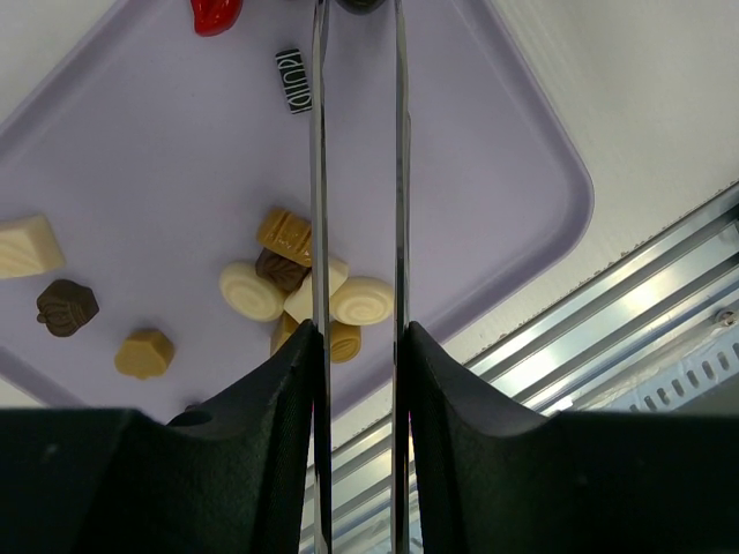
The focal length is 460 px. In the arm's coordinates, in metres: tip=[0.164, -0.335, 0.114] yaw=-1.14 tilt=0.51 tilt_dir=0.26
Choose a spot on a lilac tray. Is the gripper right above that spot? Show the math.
Lilac tray: pixel (155, 149)
Spot straight below the gripper: (344, 245)
Error right in the picture ≈ -0.089 m
Error up in the picture ≈ 0.051 m
Picture right, in the arm's axes = (cos(yaw), sin(yaw)) = (cos(-1.14), sin(-1.14)) = (0.418, -0.909)
Picture up, in the arm's axes = (-sin(yaw), cos(yaw)) = (0.909, 0.418)
Move = error right × picture right + error up × picture up = -0.089 × (0.418, -0.909) + 0.051 × (0.909, 0.418) = (0.009, 0.102) m
Target = tip + move = (0.164, -0.335) + (0.009, 0.102) = (0.173, -0.233) m
Length of the move = √(0.009² + 0.102²) = 0.102 m
Lined up (within 0.02 m)? 0.102 ≥ 0.02, so no
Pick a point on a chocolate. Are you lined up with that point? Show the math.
Chocolate: pixel (67, 305)
Spot straight below the gripper: (344, 245)
Error right in the picture ≈ -0.139 m
Error up in the picture ≈ -0.023 m
Picture right, in the arm's axes = (cos(yaw), sin(yaw)) = (cos(-1.14), sin(-1.14)) = (0.418, -0.909)
Picture up, in the arm's axes = (-sin(yaw), cos(yaw)) = (0.909, 0.418)
Move = error right × picture right + error up × picture up = -0.139 × (0.418, -0.909) + (-0.023) × (0.909, 0.418) = (-0.079, 0.117) m
Target = tip + move = (0.164, -0.335) + (-0.079, 0.117) = (0.085, -0.218) m
Length of the move = √((-0.079)² + 0.117²) = 0.141 m
Lined up (within 0.02 m)? 0.141 ≥ 0.02, so no
